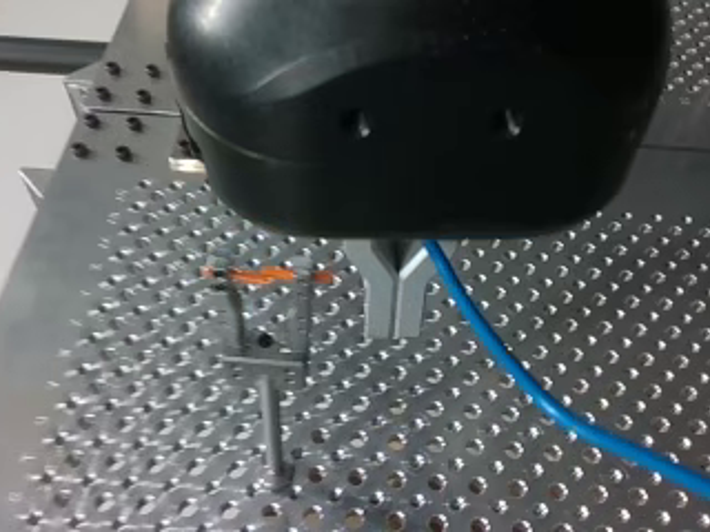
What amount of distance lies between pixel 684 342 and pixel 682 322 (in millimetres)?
14

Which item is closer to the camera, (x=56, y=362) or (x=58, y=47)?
(x=56, y=362)

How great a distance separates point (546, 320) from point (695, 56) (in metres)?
0.313

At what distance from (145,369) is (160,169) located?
0.505ft

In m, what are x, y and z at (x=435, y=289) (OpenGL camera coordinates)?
(0.049, -0.014, -0.411)

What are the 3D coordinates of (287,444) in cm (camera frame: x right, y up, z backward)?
(-3.5, -9.1, -34.2)

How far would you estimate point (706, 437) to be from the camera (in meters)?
0.356

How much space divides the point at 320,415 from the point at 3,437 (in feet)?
0.525

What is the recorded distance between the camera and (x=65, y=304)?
0.387 metres

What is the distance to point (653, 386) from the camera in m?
0.375

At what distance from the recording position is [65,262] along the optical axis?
1.330 feet

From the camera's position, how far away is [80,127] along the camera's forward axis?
0.478 metres

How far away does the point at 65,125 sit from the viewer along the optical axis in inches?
21.44

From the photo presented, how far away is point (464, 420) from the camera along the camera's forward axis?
13.97 inches

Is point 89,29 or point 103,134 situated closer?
point 103,134

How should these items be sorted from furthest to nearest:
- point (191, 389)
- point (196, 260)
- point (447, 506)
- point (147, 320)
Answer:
point (196, 260) → point (147, 320) → point (191, 389) → point (447, 506)

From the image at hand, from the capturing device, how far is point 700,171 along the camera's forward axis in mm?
482

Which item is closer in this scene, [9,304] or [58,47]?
[9,304]

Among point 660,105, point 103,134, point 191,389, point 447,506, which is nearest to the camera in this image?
point 447,506

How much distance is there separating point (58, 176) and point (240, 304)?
0.289 metres

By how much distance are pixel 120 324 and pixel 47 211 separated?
0.104 metres

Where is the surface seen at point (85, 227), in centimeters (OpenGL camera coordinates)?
(-16.9, 2.4, -42.3)

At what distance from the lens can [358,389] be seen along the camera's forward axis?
1.189 feet
